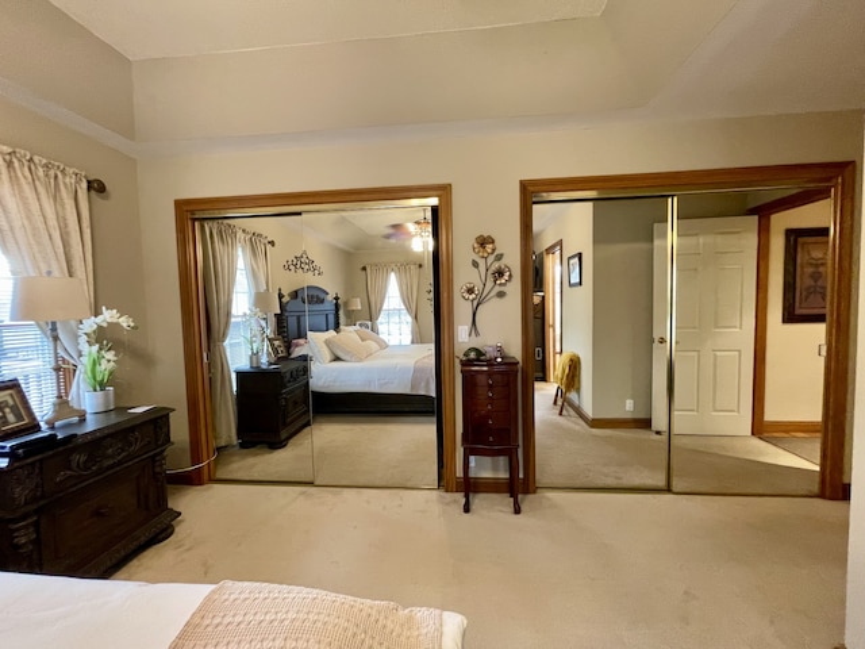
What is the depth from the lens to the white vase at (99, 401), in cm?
226.4
